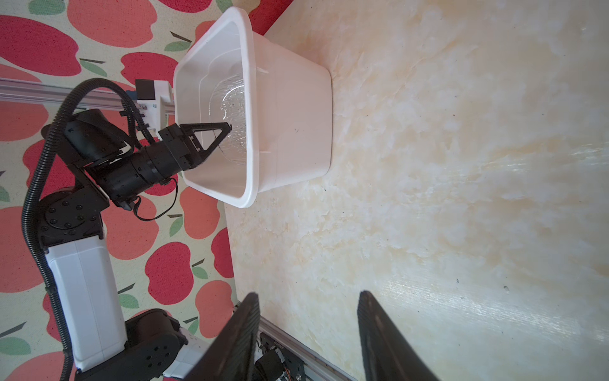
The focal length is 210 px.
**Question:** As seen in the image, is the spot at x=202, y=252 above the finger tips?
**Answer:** Yes.

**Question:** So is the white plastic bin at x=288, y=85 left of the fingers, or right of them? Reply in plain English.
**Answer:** Measured against the claw, the white plastic bin at x=288, y=85 lies left.

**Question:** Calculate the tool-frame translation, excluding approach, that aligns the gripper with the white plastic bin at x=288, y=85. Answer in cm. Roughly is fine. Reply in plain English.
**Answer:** The sideways and vertical offset from the gripper's axis to the white plastic bin at x=288, y=85 is 2 centimeters left and 7 centimeters up.

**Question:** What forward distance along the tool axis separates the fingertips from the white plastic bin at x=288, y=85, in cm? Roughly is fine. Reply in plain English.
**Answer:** The forward offset of the white plastic bin at x=288, y=85 from the gripper's fingertips along the tool axis is 26 centimeters.

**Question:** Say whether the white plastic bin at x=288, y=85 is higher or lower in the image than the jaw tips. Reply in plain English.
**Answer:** In the image, the white plastic bin at x=288, y=85 appears higher than the jaw tips.

